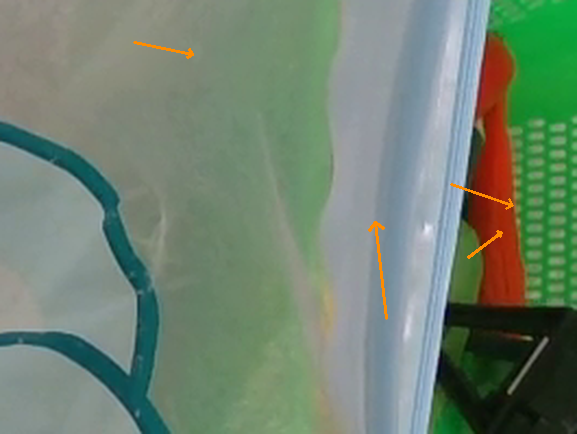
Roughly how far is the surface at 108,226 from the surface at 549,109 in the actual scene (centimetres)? 26.2
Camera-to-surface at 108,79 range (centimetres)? 30.8
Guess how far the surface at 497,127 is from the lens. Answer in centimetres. 45.4
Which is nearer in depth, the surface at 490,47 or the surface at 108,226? surface at 108,226
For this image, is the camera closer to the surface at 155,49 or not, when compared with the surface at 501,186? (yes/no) Yes.
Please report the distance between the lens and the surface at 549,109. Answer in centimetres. 45.4
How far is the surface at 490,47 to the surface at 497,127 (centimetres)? 4.4
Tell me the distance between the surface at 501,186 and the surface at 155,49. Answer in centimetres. 20.8
